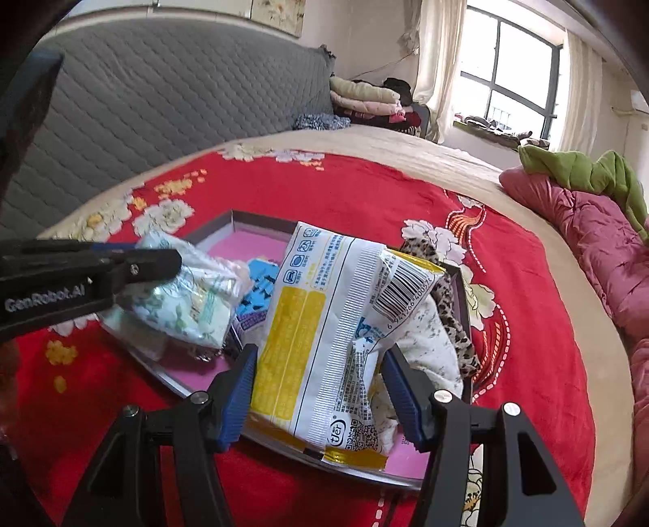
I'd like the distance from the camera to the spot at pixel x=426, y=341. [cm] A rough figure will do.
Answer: 13
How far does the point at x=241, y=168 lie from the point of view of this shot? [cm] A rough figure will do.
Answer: 50
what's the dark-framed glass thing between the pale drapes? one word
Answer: Window
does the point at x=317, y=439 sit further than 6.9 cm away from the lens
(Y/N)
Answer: Y
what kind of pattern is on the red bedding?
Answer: It has a floral pattern with white and yellow flowers.
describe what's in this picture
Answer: A black gripper is over a bed with a red floral cover, where a tray holds a yellow-and-white packet, a clear plastic package and some fabric, with folded clothes and a window behind.
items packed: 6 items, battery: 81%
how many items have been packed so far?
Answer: 6 items
